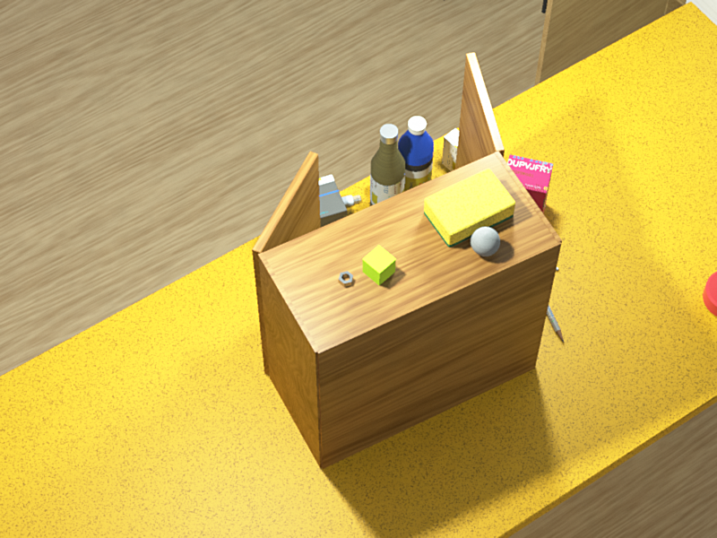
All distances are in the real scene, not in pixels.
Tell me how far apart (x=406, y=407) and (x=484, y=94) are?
0.513 metres

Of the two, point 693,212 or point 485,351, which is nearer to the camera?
point 485,351

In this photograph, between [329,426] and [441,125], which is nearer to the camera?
[329,426]

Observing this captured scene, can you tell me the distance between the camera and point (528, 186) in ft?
8.587

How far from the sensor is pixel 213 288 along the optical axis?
104.25 inches

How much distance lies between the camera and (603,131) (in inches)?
111.65

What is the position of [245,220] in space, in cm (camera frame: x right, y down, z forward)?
(-26.7, -11.5, 357.4)

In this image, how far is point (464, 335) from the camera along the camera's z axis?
2.329 m

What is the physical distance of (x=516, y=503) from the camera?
2.433 metres

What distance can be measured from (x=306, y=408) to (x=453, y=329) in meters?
0.268

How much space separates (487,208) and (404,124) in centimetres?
152.3

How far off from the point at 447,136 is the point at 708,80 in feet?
1.812

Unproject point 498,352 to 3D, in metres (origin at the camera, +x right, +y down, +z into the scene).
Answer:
(0.225, 0.135, 2.442)

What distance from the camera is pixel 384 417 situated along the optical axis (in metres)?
2.421

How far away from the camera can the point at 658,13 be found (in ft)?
12.336

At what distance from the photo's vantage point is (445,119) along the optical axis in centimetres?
373.6

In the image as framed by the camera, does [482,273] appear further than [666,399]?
No

